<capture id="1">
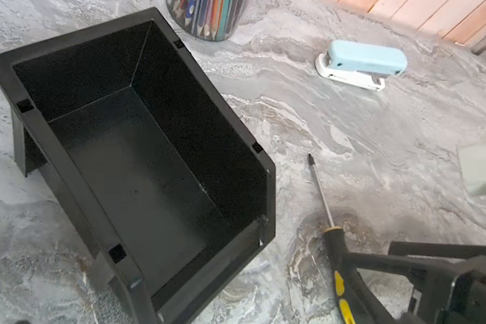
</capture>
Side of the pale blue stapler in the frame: right.
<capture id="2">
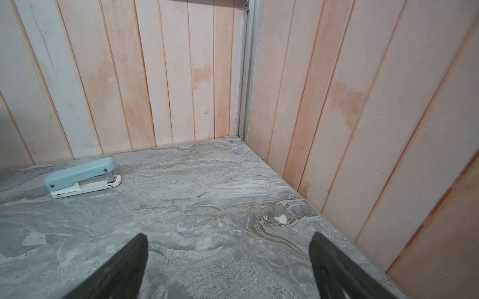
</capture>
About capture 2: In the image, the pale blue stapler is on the left.
